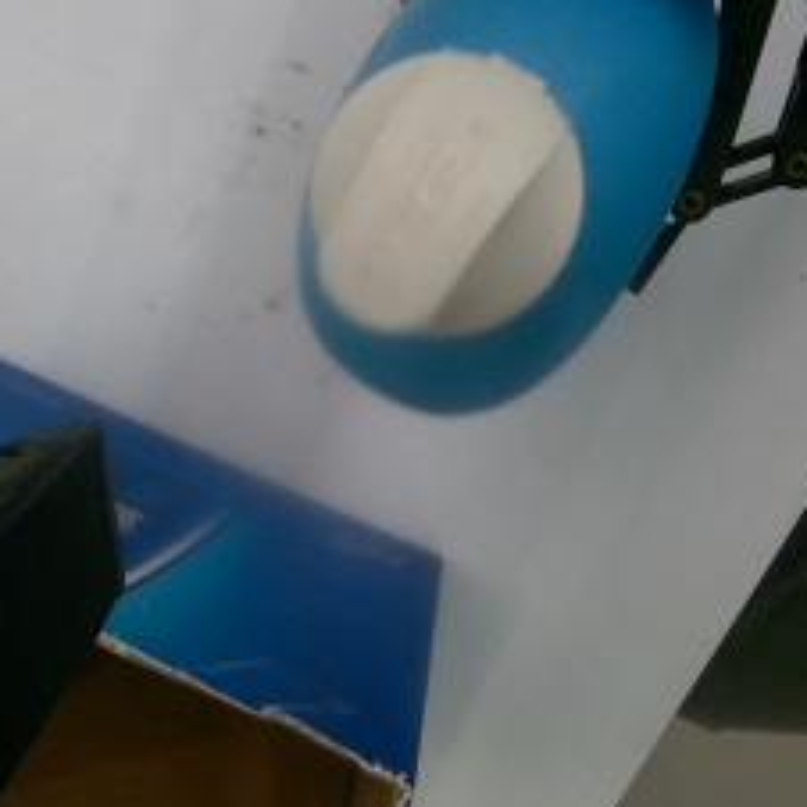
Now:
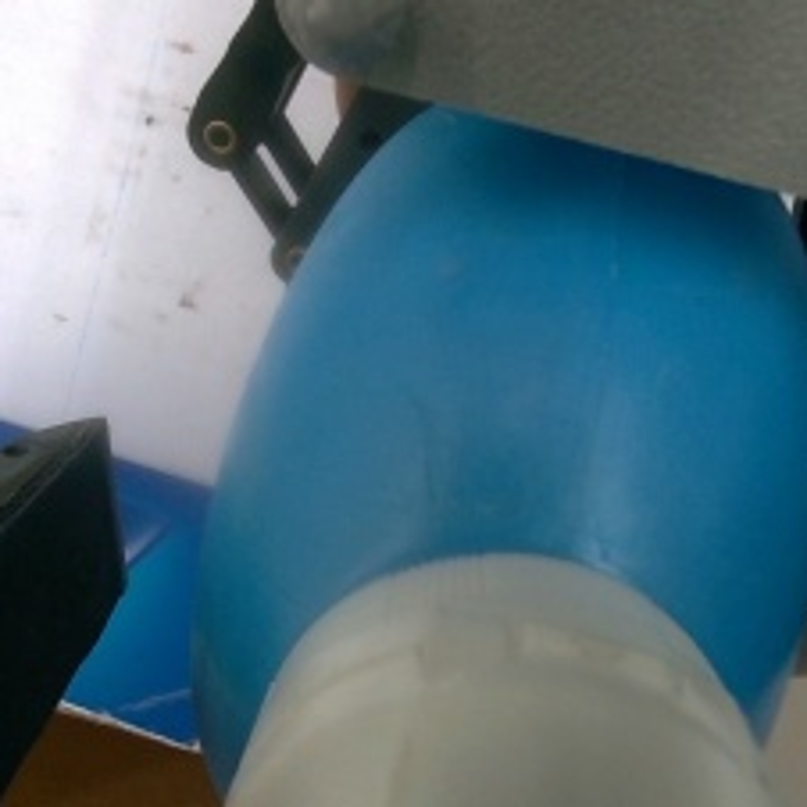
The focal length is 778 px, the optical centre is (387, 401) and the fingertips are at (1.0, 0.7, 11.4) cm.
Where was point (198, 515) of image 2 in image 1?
[266, 510]
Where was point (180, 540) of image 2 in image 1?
[247, 528]
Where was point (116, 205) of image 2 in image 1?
[216, 207]
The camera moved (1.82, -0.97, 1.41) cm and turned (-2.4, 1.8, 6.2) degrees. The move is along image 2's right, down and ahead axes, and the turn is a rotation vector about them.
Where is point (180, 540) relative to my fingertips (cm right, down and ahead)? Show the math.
Match in image 1: (247, 528)
Lens distortion: small
With the camera's turn undone = (247, 528) rotated by (2.4, -1.8, -6.2) degrees = (235, 511)
Shift in x = 235 − 180 = 55 px
Pixels from centre = 235 − 387 = -152 px
Depth = (focal length × move right − pixels from centre × move ahead) ÷ shift = (778 × 1.82 − (-152) × 1.41) ÷ 55 = (1415.96 − (-214.32)) ÷ 55 = 1630.28 ÷ 55 = 29.6 cm
Right of the camera = (x − centre x) × depth ÷ focal length = (180 − 387) × 29.6 ÷ 778 = -7.9 cm
Down from the camera = (y − centre y) × depth ÷ focal length = (540 − 401) × 29.6 ÷ 778 = 5.3 cm
From the fingertips = (right, down, depth) − fingertips = (-7.9, 5.3, 29.6) − (1.0, 0.7, 11.4) = (-8.9, 4.6, 18.2) cm
Between the fingers? no
